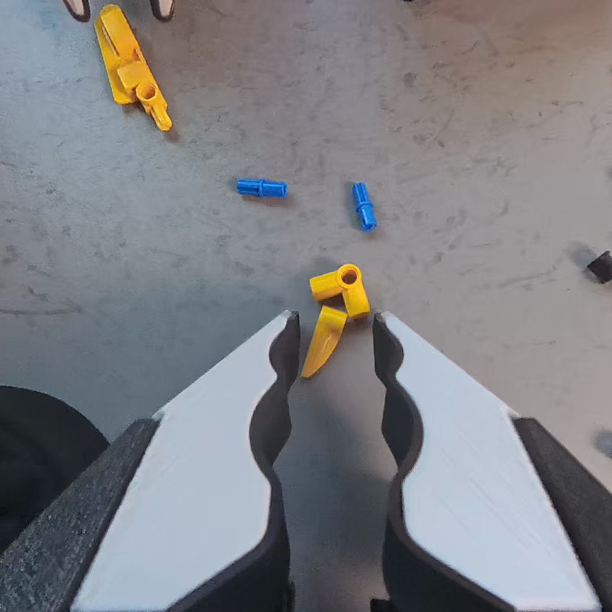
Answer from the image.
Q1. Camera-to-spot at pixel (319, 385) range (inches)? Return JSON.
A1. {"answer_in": 6.0}

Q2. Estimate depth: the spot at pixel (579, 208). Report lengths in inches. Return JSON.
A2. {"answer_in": 6.3}

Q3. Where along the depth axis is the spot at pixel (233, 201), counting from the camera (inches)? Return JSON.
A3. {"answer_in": 6.8}

